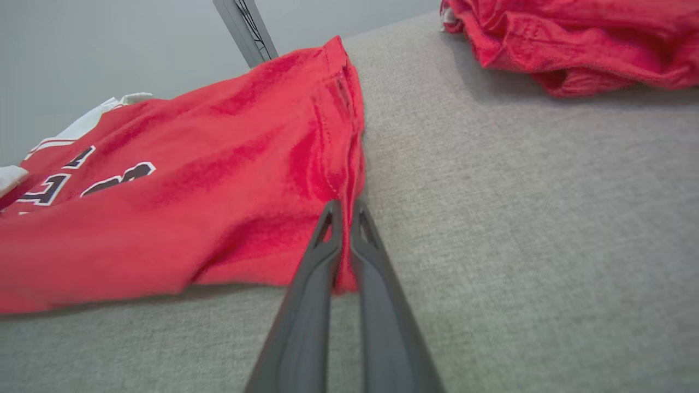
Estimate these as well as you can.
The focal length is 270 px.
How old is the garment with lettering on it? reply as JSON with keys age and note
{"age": null, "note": "can't tell its age from a photo"}

distance from the jersey located at column 191, row 179 to the spot at pixel column 516, row 115 (centimeters)? Number only.
19.1

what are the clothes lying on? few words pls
a flat grey surface

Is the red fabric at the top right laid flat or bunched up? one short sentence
It's bunched up in a crumpled pile.

What's the distance from my viewpoint to the spot at pixel column 195, row 18 (centimeters)? Number only.
51.2

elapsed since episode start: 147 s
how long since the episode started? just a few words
147 seconds

